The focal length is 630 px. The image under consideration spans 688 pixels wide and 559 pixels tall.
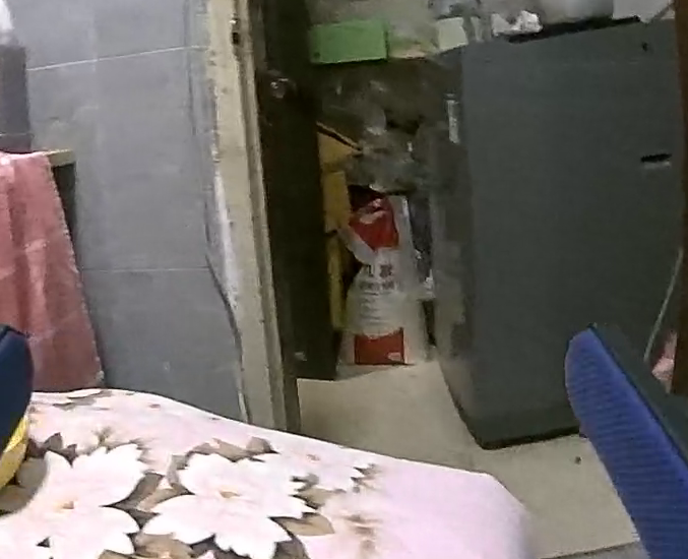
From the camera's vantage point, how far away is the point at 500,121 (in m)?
1.11

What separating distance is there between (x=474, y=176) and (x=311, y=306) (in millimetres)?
718

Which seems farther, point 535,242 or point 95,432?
point 535,242

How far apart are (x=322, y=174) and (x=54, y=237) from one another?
3.500ft

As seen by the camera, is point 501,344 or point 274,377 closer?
point 274,377

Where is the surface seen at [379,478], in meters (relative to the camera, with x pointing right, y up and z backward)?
(0.028, -0.151, -0.456)

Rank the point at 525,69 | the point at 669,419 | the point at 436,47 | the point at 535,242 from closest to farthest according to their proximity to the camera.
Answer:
the point at 669,419 < the point at 525,69 < the point at 535,242 < the point at 436,47

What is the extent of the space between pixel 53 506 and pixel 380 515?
0.23m

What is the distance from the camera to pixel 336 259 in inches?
70.15

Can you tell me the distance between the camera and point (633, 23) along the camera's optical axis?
3.500 ft

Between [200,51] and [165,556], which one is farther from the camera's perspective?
[200,51]

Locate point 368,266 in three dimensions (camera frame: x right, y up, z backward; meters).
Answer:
(0.068, 0.035, -1.747)

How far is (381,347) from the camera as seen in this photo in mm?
1785

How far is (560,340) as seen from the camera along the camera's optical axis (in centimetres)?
123.7

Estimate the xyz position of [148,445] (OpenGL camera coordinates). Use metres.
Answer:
(-0.149, -0.135, -0.465)

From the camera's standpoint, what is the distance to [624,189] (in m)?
1.15

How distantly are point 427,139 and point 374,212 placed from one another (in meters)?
0.28

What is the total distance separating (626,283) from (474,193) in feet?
1.26

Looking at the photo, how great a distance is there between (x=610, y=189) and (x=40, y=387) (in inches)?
41.06

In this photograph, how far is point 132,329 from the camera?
33.99 inches

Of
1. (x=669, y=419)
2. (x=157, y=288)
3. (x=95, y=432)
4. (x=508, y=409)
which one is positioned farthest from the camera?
(x=508, y=409)

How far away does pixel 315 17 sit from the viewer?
192.7 centimetres

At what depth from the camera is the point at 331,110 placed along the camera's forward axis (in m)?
1.87
